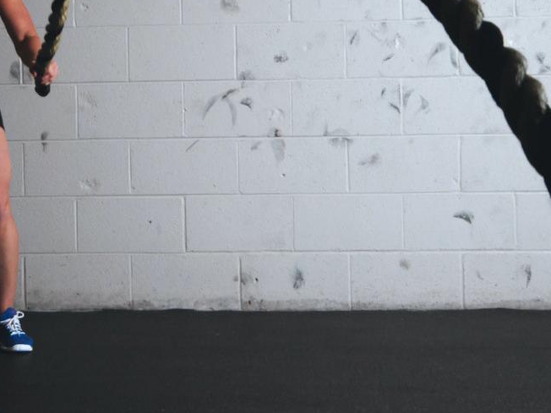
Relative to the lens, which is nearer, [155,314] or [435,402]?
[435,402]

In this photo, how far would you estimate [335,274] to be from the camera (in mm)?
4303

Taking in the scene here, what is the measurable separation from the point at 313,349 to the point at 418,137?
108cm

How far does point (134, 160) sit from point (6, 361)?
123 cm

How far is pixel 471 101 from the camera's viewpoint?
422 cm

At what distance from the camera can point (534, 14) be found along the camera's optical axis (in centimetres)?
418

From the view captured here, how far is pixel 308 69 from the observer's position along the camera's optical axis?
430 centimetres

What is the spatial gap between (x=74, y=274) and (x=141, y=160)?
19.6 inches

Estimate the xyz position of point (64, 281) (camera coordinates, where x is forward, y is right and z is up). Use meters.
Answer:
(4.45, -0.79, -0.28)

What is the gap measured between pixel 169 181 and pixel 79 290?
537 millimetres

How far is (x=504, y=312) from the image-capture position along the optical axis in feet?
13.7

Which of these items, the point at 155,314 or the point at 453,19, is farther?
the point at 155,314

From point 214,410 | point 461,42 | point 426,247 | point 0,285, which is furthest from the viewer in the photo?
point 426,247

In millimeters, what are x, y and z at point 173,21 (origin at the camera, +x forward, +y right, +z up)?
(4380, -371, 677)

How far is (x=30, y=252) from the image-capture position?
4458 mm

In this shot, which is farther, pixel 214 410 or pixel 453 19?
pixel 214 410

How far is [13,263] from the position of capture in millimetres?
3525

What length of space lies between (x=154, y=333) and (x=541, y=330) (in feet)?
4.17

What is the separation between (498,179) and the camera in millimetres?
4200

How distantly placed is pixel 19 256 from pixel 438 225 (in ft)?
5.12

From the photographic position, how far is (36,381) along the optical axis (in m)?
3.06

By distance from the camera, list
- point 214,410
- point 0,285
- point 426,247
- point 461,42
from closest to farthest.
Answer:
point 461,42, point 214,410, point 0,285, point 426,247

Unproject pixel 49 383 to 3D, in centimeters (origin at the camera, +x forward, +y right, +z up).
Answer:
(303, -58, -46)
